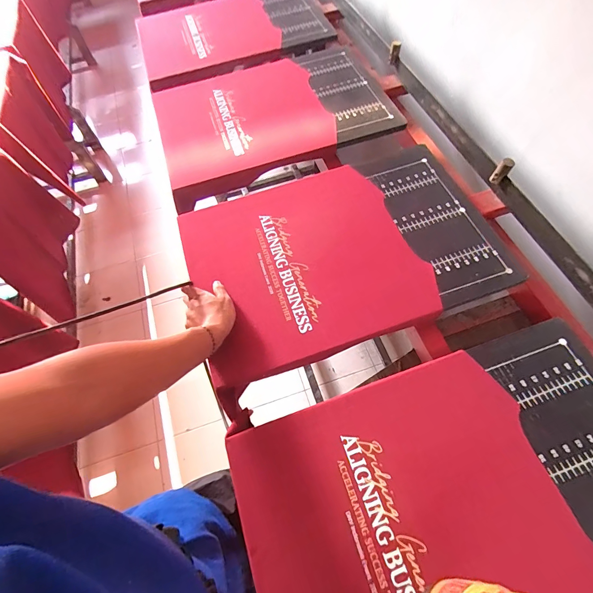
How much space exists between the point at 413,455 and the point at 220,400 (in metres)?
0.32

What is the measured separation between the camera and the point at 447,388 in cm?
54.6

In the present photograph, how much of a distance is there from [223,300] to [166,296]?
124.5 cm

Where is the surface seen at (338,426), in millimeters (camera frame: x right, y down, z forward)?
(65, 200, 527)

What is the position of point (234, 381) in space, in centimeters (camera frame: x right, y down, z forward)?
(-10.6, 14.4, 58.1)

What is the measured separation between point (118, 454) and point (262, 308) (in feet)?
3.74

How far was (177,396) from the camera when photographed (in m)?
1.39

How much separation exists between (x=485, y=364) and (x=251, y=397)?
757mm

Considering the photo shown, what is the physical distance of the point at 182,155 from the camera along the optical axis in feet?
2.85

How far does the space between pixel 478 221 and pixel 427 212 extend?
0.365 ft

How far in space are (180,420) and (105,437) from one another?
0.29 metres

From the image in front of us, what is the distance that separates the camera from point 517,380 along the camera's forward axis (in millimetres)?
547

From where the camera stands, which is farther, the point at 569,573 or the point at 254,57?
the point at 254,57

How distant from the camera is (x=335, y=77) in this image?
98.4 cm

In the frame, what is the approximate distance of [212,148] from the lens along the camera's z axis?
85.9 cm

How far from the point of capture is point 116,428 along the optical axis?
4.473 ft

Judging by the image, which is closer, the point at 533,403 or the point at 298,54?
the point at 533,403

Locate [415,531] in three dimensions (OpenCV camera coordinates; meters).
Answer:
(0.161, 0.318, 0.462)

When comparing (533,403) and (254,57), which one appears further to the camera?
(254,57)

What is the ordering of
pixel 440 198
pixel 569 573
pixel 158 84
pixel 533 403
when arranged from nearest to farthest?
1. pixel 569 573
2. pixel 533 403
3. pixel 440 198
4. pixel 158 84

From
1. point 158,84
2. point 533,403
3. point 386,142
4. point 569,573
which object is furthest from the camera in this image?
point 158,84

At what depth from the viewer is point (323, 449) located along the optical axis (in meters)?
0.52

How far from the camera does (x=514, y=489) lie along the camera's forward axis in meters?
0.47
